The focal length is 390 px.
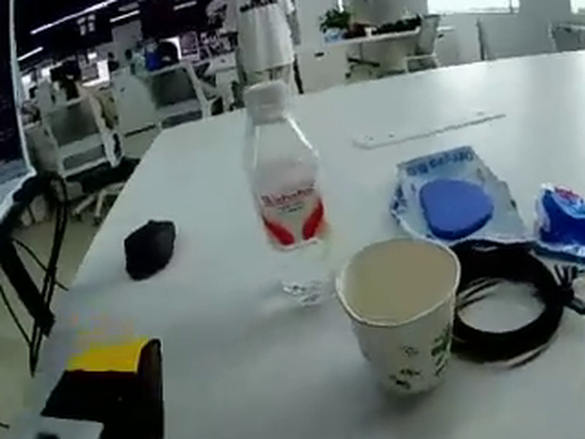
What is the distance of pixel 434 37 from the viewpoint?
290.8 cm

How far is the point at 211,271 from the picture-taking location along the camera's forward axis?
402 millimetres

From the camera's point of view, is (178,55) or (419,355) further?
(178,55)

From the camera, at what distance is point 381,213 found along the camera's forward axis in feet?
1.41

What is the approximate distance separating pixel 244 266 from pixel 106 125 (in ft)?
9.32

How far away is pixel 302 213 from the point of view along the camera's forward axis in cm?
27.8

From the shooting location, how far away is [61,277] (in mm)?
2072

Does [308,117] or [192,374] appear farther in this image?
[308,117]

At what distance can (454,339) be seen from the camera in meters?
0.23

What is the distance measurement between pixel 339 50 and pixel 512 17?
1683 millimetres

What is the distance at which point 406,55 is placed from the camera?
3420mm

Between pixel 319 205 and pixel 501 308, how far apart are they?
6.30 inches

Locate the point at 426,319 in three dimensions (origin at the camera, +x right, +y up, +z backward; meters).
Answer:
(0.063, -0.050, -0.175)

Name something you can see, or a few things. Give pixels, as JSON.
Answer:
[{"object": "clear plastic bottle", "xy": [284, 194]}, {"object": "paper cup", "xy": [401, 310]}]

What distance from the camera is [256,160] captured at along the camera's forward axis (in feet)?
0.88

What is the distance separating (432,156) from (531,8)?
10.578 feet

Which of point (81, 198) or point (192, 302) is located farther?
point (81, 198)

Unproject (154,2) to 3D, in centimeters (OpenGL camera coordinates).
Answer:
(-132.9, 182.2, -287.8)
